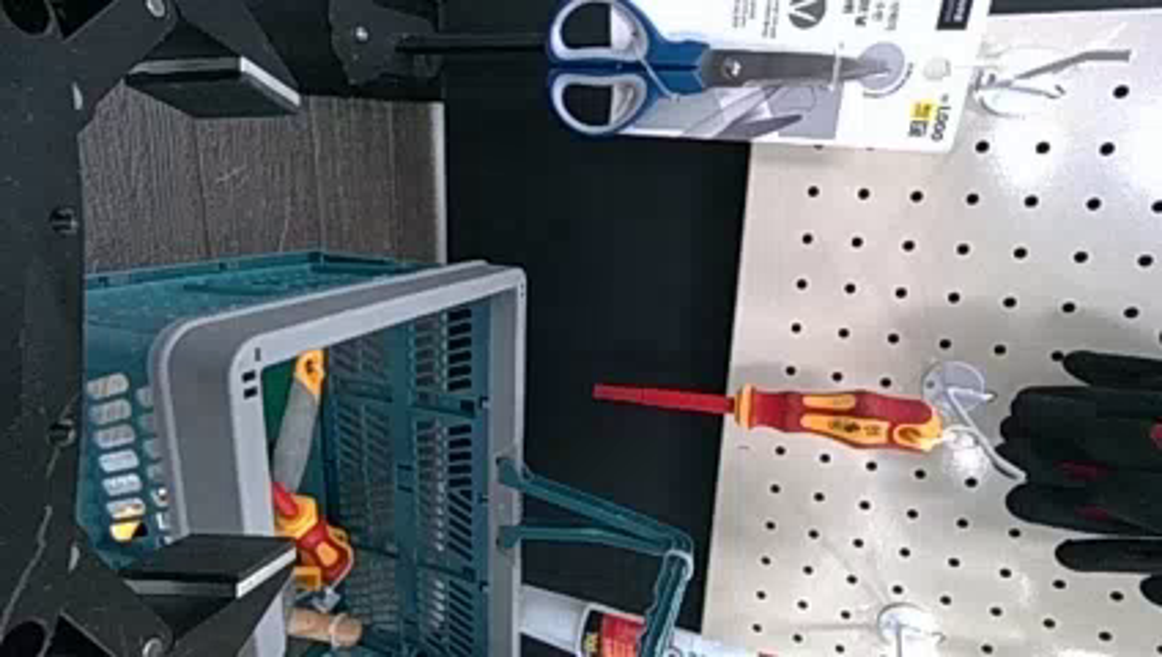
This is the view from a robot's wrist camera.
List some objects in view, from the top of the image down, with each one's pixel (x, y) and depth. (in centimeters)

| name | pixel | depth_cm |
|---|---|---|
| blue scissors | [650, 69] | 32.1 |
| metal pegboard hook | [1020, 80] | 32.5 |
| white pegboard | [1015, 250] | 34.7 |
| metal pegboard hook | [955, 390] | 36.2 |
| red yellow screwdriver | [864, 420] | 30.5 |
| teal plastic basket | [417, 450] | 39.5 |
| black glove | [1089, 455] | 27.8 |
| red yellow screwdriver | [324, 554] | 38.3 |
| white tube | [579, 628] | 38.9 |
| wooden tool handle | [335, 630] | 41.2 |

